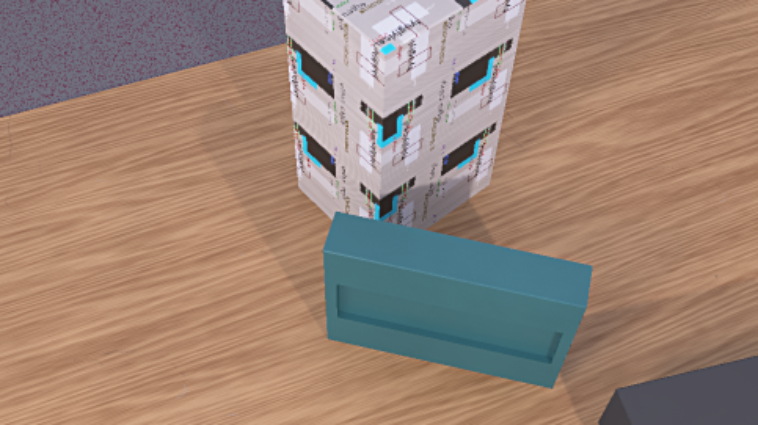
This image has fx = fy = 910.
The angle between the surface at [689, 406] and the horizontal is 0°.
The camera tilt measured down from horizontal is 53°.
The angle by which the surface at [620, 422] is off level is 90°.
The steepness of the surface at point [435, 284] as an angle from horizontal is 90°.
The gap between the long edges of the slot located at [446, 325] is 1.2 in.
